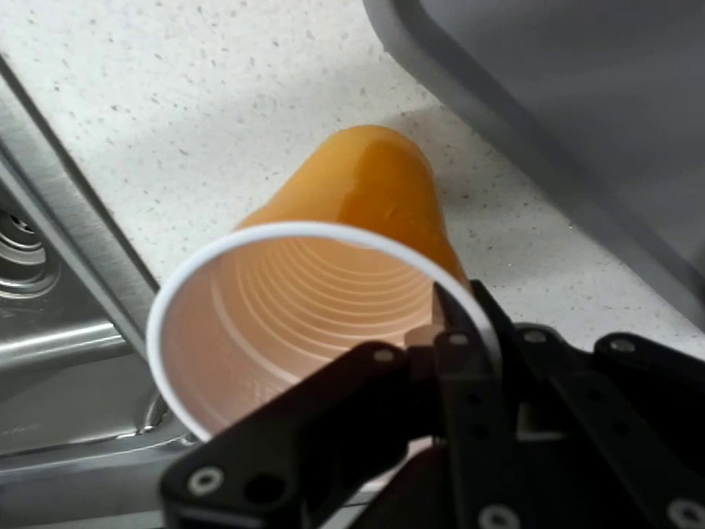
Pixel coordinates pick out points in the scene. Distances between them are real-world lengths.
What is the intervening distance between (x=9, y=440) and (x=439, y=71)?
0.48m

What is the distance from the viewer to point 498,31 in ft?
0.75

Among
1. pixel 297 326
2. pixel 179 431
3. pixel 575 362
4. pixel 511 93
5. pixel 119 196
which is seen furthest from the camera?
pixel 179 431

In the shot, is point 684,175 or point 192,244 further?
point 192,244

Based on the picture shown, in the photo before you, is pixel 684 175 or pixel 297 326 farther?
pixel 684 175

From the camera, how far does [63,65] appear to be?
0.834 ft

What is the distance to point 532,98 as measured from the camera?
0.25 meters

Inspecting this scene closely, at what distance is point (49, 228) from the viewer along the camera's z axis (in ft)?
1.02

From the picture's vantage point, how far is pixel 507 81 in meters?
0.24

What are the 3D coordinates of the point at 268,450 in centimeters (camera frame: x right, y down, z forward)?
(-1.4, 3.2, 9.2)

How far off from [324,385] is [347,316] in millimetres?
103

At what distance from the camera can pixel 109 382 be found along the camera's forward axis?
488 millimetres

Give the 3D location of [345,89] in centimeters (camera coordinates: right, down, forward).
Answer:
(-0.3, -8.3, 25.2)

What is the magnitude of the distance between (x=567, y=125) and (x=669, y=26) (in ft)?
0.18

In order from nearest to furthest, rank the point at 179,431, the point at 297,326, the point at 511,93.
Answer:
the point at 297,326 < the point at 511,93 < the point at 179,431

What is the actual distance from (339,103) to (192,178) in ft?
0.29

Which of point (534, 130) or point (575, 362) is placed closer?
point (575, 362)

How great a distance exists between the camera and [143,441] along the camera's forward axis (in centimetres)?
42.9

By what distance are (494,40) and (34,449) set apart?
0.47 metres

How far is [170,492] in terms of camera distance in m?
0.08

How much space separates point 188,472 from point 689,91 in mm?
260

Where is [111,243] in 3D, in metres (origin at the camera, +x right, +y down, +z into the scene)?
(-0.139, -0.012, 0.314)

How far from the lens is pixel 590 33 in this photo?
0.746ft
